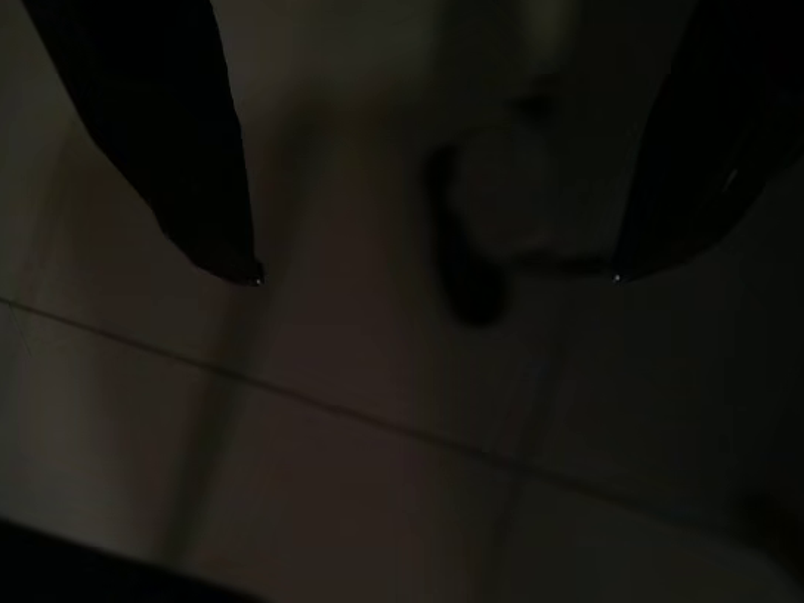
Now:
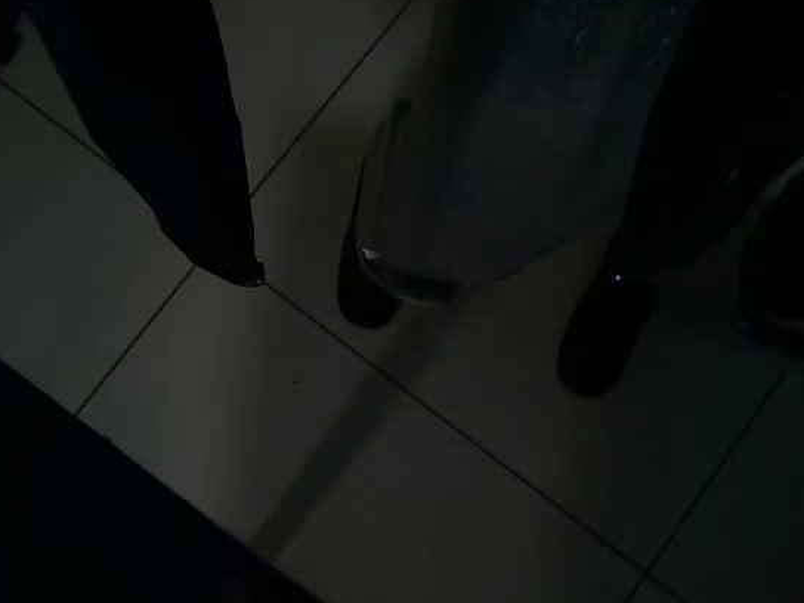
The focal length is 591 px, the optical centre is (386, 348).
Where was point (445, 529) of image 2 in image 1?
[324, 490]
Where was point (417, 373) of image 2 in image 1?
[250, 359]
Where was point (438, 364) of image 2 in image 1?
[266, 344]
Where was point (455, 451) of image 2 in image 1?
[309, 418]
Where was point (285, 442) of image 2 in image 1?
[155, 462]
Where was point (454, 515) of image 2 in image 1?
[328, 475]
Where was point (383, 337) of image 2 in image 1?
[207, 337]
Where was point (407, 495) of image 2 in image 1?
[279, 472]
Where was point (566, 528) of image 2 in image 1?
[435, 452]
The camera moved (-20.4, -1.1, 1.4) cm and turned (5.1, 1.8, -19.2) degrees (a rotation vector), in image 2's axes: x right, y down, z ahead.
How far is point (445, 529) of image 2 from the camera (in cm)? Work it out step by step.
Same point in image 1: (324, 490)
Lens distortion: small
With the camera's turn undone = (324, 490) rotated by (-5.1, -1.8, 19.2) degrees = (250, 514)
Shift in x = 250 - 445 = -195 px
Pixels from centre = 250 - 386 = -136 px
Depth = (focal length * move right - pixels from centre * move ahead) / shift = (591 * (-20.4) - (-136) * 1.4) / (-195) = (-12056.4 - (-190.4)) / (-195) = -11866 / (-195) = 60.9 cm
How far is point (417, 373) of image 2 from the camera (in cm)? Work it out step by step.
Same point in image 1: (250, 359)
Lens distortion: small
With the camera's turn undone = (250, 359) rotated by (-5.1, -1.8, 19.2) degrees = (226, 362)
Shift in x = 226 - 417 = -191 px
Pixels from centre = 226 - 386 = -160 px
Depth = (focal length * move right - pixels from centre * move ahead) / shift = (591 * (-20.4) - (-160) * 1.4) / (-191) = (-12056.4 - (-224)) / (-191) = -11832.4 / (-191) = 61.9 cm
